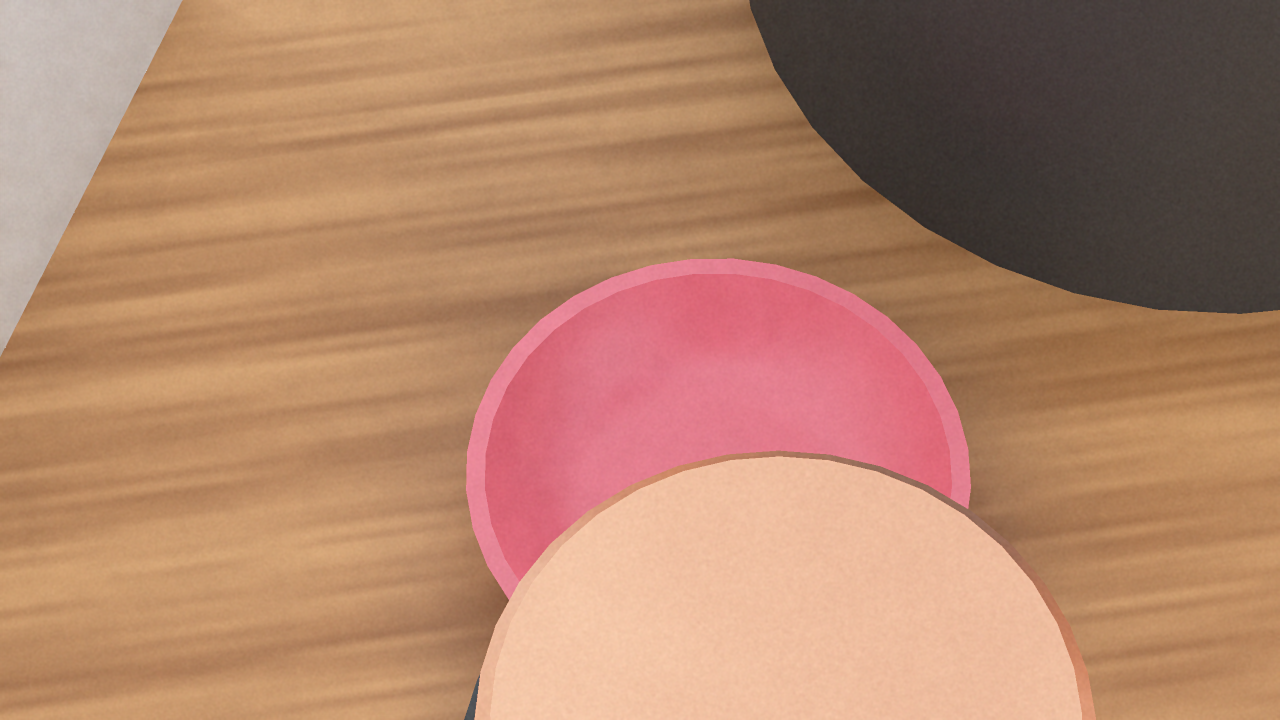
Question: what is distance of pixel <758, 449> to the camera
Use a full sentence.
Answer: From where the picture was taken, pixel <758, 449> is about 516 millimeters away.

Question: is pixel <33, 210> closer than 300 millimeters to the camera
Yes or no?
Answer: No

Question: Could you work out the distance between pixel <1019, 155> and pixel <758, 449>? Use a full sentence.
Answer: Pixel <1019, 155> and pixel <758, 449> sit about 65 millimeters from each other.

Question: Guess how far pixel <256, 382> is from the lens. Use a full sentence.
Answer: The distance between the camera and pixel <256, 382> comes out to 527 millimeters.

